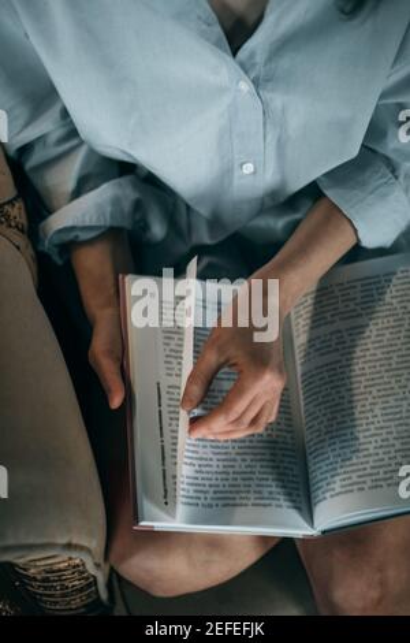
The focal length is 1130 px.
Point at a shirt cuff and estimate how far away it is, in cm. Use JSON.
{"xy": [105, 215], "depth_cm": 107.8}
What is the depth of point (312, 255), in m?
1.056
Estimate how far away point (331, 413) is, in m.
1.049
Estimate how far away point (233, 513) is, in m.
1.001
